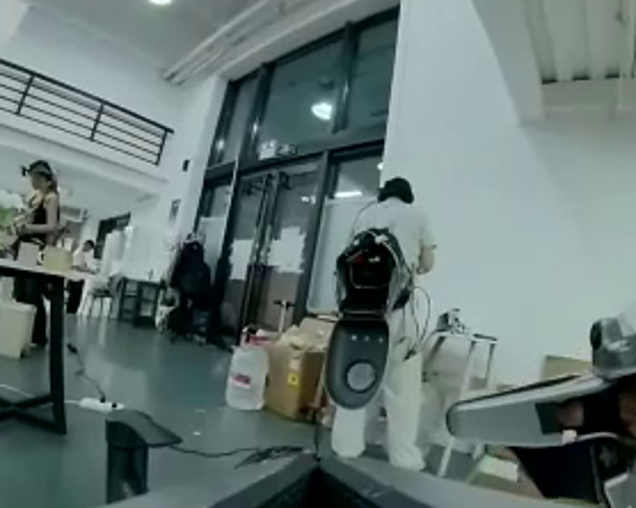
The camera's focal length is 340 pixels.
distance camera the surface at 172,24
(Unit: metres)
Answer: 5.19 m.
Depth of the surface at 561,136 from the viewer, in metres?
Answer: 2.17 m.
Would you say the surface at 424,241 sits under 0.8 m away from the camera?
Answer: No.
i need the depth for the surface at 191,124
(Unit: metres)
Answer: 5.82 m.
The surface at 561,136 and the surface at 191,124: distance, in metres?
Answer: 5.61 m.
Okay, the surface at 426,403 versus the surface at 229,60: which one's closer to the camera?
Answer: The surface at 426,403.
